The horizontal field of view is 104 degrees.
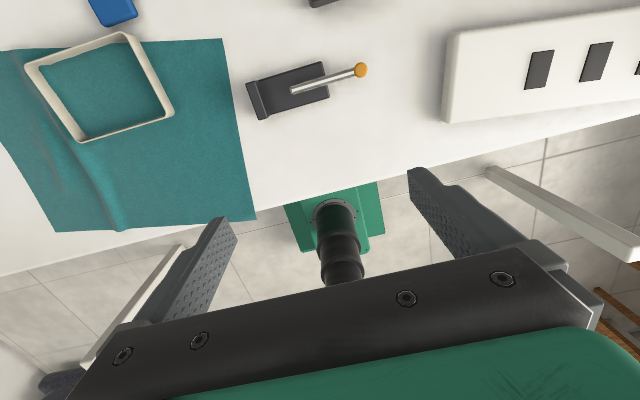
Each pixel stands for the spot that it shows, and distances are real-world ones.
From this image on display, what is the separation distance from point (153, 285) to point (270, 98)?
3.853 feet

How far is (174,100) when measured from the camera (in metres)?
0.443

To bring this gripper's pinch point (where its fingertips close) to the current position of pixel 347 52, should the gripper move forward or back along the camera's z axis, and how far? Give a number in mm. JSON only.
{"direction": "forward", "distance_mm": 265}

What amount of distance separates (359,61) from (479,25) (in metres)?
0.199

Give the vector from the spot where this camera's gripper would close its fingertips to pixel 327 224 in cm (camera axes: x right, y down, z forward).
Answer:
(3.0, 8.9, 79.6)

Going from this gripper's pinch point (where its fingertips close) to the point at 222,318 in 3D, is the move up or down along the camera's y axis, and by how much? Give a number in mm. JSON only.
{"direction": "down", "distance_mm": 26}

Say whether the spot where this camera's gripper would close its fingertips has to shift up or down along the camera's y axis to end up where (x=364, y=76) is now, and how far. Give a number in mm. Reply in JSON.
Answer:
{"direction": "up", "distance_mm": 220}

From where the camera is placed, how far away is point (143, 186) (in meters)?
0.516

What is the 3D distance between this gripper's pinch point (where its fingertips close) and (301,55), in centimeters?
36.3

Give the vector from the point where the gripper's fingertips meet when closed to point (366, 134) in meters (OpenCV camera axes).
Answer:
(0.091, -0.131, 0.328)

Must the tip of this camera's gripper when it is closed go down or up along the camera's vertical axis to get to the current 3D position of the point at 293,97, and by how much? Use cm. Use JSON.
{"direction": "up", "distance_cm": 18.4}

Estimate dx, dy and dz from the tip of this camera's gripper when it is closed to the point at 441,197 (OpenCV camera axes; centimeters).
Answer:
(5.5, -0.6, -4.3)

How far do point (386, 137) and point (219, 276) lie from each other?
430mm

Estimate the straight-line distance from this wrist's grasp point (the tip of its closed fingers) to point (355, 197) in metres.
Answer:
0.943

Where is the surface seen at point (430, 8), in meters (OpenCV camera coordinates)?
(0.174, -0.302, 0.394)

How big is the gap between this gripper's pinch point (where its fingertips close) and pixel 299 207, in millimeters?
1072

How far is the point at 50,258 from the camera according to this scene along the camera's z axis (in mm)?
593

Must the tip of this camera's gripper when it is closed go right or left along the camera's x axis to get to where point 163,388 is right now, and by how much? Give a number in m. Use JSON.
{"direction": "left", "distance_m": 0.031}

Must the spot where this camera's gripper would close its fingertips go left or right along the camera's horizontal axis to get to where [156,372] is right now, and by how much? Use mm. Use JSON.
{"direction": "left", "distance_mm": 35}

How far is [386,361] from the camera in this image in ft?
0.153
